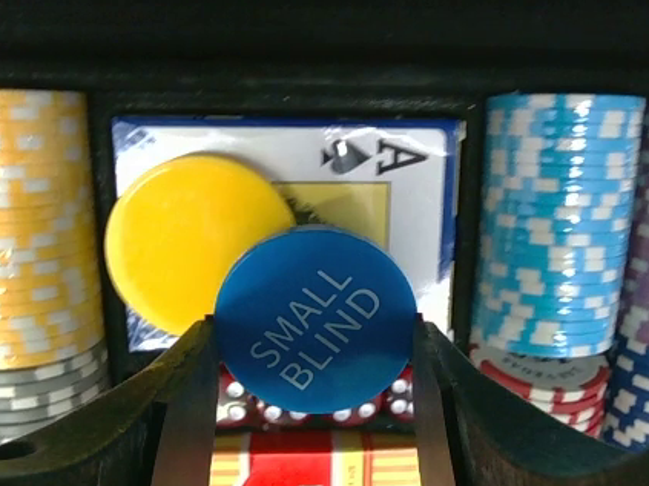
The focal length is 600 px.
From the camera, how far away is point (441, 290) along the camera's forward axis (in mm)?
171

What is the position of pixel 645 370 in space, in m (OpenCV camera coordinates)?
(0.091, 0.036, 0.167)

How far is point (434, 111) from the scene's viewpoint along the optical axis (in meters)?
0.16

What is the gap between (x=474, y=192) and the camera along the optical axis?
0.17m

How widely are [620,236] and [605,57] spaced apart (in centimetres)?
4.5

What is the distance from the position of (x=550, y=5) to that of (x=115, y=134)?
11.1 cm

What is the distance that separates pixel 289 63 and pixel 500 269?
0.249 feet

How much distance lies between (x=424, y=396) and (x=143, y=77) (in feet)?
0.32

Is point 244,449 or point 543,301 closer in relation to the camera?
point 543,301

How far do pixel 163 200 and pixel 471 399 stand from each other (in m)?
0.10

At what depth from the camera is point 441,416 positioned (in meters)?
0.10

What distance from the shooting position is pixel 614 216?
0.15 meters

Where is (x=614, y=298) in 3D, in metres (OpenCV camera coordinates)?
(0.077, 0.015, 0.157)

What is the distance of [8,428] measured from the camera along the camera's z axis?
0.504 ft

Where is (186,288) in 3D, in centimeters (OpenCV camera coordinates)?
(-3.7, 1.2, 16.1)

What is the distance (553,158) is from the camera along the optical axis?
0.477 ft

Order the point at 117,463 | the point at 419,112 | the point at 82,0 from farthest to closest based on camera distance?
the point at 419,112, the point at 82,0, the point at 117,463

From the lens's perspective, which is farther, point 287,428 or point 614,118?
point 287,428

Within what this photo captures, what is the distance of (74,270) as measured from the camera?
0.508 feet

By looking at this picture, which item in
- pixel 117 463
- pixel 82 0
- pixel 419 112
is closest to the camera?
pixel 117 463

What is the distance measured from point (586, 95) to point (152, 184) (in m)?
0.11

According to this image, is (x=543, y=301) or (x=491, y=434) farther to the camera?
(x=543, y=301)

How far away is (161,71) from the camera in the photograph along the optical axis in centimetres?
14.3
